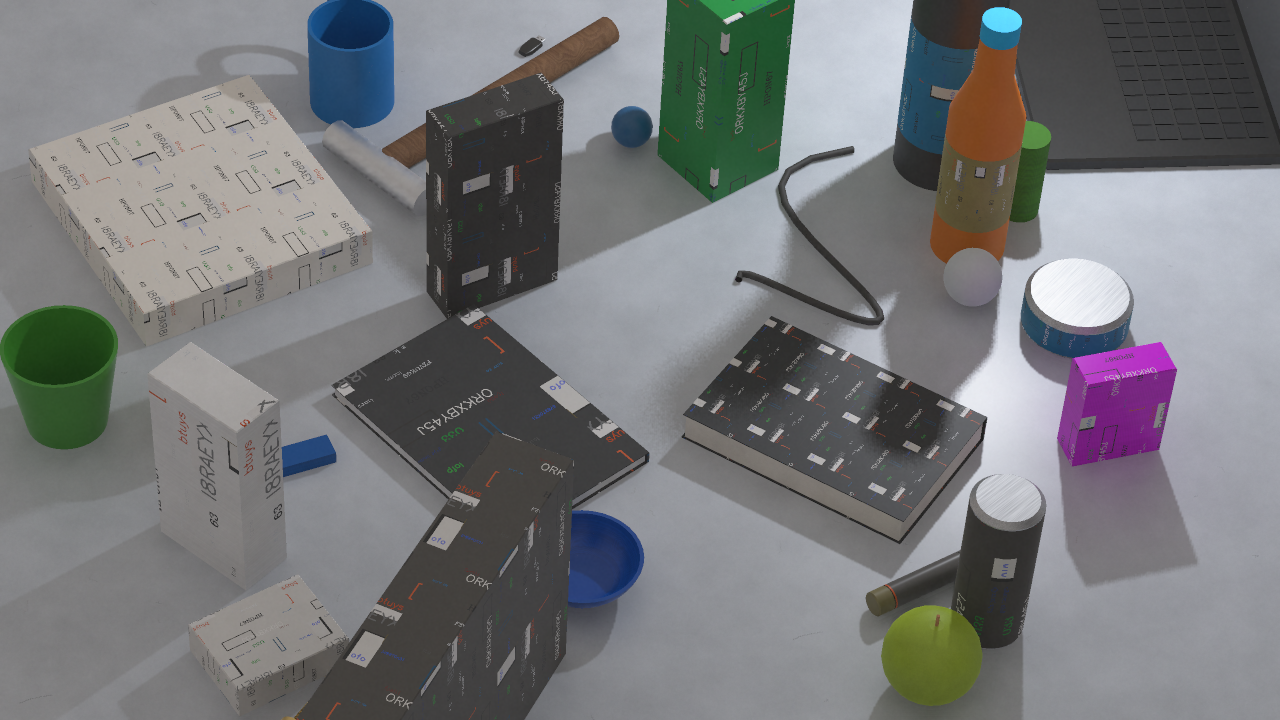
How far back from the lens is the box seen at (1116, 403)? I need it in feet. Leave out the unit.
8.0

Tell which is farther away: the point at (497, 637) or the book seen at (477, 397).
book seen at (477, 397)

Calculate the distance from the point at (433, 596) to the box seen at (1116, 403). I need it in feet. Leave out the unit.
2.0

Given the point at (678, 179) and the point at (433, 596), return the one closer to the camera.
point at (433, 596)

